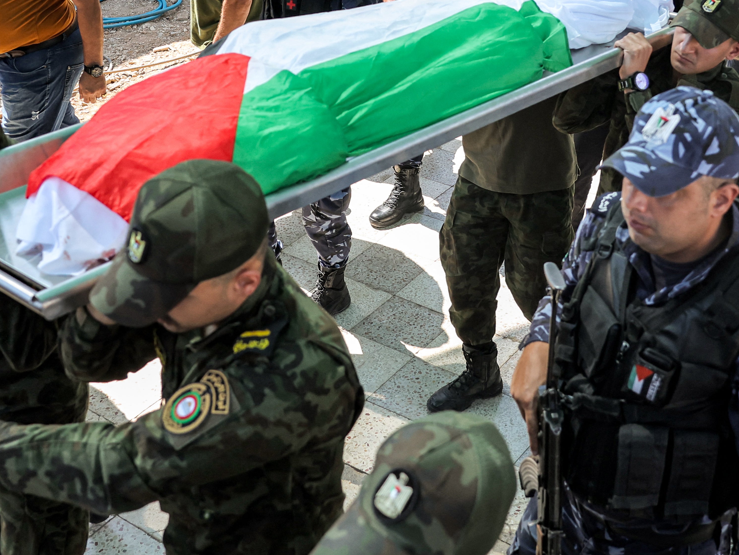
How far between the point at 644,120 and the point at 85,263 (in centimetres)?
125

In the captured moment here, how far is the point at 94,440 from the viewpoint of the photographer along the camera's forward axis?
1.96 meters

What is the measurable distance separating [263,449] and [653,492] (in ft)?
2.80

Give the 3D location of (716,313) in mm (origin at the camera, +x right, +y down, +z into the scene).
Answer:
(699, 70, 2113)

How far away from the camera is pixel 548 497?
233 cm

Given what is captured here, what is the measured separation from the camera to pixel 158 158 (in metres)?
2.40

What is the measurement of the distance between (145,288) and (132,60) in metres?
6.11

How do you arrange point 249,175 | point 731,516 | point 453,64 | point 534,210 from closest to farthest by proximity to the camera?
point 249,175 → point 731,516 → point 453,64 → point 534,210

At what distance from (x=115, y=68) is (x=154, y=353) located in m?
5.44

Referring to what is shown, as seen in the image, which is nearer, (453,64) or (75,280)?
(75,280)

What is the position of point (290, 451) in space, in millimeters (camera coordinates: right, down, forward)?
(-153, 333, 2019)

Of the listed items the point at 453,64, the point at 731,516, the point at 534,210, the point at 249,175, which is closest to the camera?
the point at 249,175

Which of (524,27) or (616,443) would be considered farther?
(524,27)

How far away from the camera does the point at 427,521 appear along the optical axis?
1.57 meters

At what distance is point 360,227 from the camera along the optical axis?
5290 millimetres

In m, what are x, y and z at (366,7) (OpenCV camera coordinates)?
(-0.01, -0.90, 3.38)

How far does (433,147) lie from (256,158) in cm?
53

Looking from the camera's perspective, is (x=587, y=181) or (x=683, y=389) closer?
(x=683, y=389)

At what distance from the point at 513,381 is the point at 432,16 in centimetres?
126

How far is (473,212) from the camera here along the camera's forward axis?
3783mm

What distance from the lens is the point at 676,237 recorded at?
83.3 inches

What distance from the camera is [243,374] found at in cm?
196

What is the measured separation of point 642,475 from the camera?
2.22m
